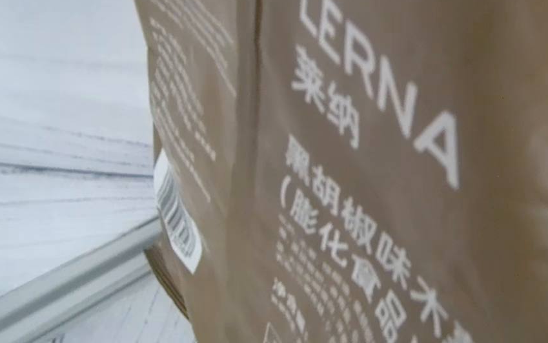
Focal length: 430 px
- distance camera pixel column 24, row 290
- approx. 14.2 inches
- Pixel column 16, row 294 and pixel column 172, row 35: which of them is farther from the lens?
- pixel column 16, row 294
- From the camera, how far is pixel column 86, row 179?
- approx. 12.3 inches
